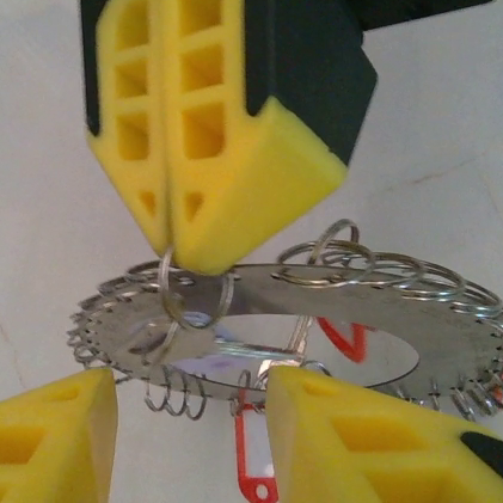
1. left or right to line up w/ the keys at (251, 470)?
Right.
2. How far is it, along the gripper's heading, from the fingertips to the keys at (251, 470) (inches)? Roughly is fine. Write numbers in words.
Three inches.
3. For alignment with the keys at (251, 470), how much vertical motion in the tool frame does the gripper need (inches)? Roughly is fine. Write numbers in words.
Down five inches.
